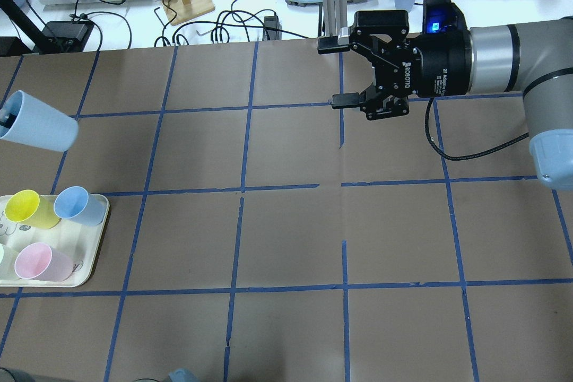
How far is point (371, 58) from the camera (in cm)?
42.6
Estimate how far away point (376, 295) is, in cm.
77.5
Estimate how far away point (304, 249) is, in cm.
82.7
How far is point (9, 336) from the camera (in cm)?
77.8
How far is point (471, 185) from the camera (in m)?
0.867
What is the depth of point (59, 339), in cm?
77.4
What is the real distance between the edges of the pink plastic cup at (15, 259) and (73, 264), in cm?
10.1
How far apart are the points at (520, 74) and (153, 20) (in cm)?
127.1
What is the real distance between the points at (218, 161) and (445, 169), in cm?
56.0
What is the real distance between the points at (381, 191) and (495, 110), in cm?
37.4
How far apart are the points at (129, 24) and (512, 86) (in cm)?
132.3
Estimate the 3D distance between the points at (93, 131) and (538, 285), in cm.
114.3
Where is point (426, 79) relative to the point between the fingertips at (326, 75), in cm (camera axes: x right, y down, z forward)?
11.6, 2.0, -4.8
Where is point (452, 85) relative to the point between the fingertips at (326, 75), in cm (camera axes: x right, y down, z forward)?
14.7, 2.6, -4.5
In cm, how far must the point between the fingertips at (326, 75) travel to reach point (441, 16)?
16.2
